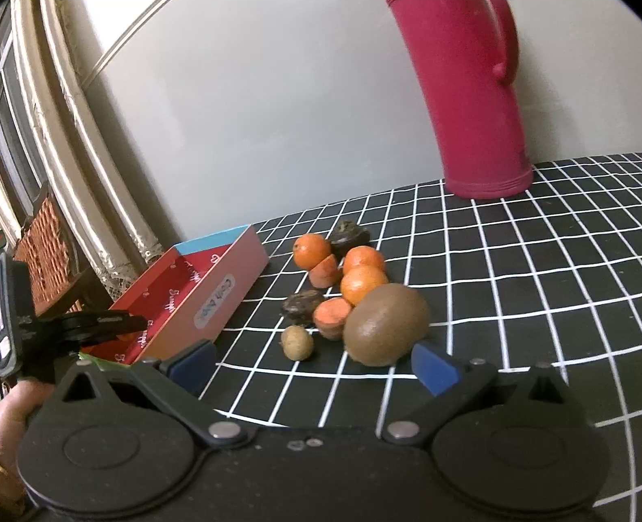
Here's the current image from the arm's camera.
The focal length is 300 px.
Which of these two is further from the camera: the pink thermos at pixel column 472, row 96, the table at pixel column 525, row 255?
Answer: The pink thermos.
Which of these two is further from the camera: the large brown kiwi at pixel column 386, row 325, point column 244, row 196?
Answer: Point column 244, row 196.
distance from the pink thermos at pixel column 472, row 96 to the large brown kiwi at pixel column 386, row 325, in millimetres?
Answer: 274 millimetres.
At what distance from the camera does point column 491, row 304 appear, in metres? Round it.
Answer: 0.20 metres.
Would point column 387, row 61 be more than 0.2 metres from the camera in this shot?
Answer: Yes.
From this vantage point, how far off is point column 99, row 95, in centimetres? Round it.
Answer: 54 centimetres.
